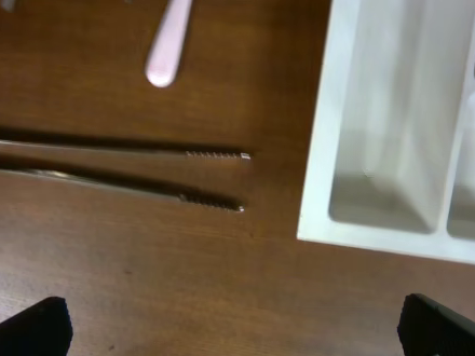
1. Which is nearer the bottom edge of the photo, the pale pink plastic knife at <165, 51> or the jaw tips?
The jaw tips.
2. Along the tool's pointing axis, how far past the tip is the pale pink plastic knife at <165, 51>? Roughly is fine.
About 22 cm.
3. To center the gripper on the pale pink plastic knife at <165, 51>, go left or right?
Left.
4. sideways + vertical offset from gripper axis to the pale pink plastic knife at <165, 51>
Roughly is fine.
Left 5 cm; up 5 cm.
